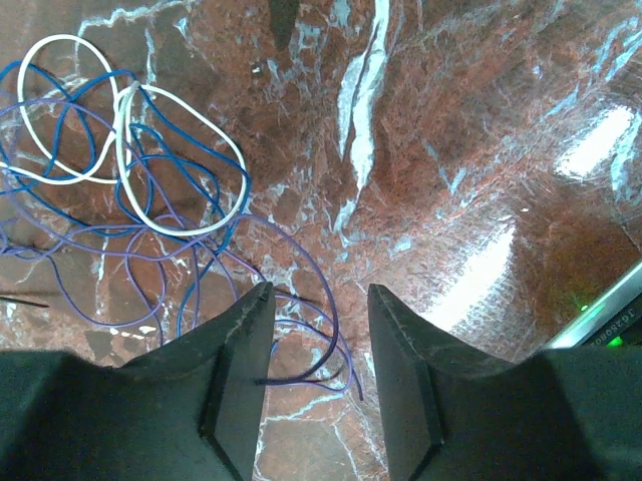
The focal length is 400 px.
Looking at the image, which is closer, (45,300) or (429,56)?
(429,56)

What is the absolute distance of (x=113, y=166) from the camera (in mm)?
222

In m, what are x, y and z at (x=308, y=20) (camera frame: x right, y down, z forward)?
(-0.007, -0.096, 0.169)

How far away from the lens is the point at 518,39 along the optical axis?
0.499ft

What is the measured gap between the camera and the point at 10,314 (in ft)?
0.97

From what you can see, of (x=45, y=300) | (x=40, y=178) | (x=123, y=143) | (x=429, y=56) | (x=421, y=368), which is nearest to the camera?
(x=421, y=368)

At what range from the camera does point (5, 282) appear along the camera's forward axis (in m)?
0.28

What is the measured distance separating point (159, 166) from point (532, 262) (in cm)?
19.6

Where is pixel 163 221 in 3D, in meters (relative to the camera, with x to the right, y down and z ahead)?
(-0.093, -0.013, 0.228)

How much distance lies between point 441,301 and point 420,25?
0.418ft

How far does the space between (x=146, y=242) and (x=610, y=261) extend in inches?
9.56

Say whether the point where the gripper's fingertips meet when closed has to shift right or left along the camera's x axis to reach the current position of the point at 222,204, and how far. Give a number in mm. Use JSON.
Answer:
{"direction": "left", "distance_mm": 49}

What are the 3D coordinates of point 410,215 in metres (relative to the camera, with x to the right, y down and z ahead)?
(0.042, -0.013, 0.189)

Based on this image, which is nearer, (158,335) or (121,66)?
(121,66)

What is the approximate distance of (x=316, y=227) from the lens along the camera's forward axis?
8.04 inches

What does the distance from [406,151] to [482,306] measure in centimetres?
8.6

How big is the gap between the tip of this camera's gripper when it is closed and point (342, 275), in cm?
6.4

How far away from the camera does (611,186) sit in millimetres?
163

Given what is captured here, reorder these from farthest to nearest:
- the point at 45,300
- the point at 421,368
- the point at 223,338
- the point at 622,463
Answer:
the point at 45,300 > the point at 223,338 > the point at 421,368 > the point at 622,463

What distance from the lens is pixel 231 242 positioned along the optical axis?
0.725 feet

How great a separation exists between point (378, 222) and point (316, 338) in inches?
3.19

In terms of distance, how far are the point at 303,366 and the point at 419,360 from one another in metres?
0.18

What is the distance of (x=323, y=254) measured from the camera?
0.685 feet

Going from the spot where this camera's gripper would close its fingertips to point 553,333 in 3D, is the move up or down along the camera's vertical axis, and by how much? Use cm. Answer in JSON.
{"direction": "down", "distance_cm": 2.6}

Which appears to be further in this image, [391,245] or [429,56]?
[391,245]

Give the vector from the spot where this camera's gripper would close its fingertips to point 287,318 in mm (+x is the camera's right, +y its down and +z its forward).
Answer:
(-16, 26, 82)

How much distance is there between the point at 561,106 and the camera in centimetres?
15.7
